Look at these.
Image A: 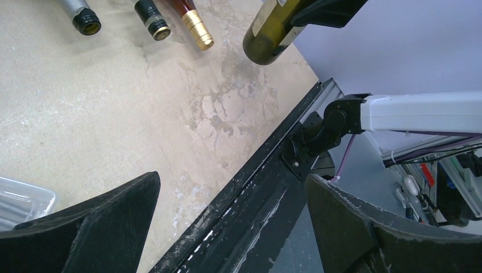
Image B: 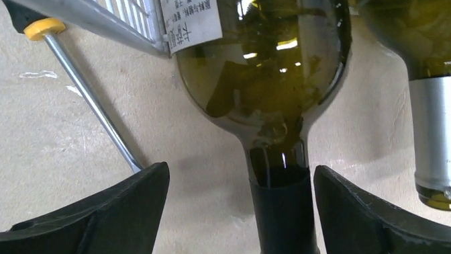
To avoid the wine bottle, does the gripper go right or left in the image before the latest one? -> Right.
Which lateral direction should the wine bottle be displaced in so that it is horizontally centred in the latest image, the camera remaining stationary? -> Left.
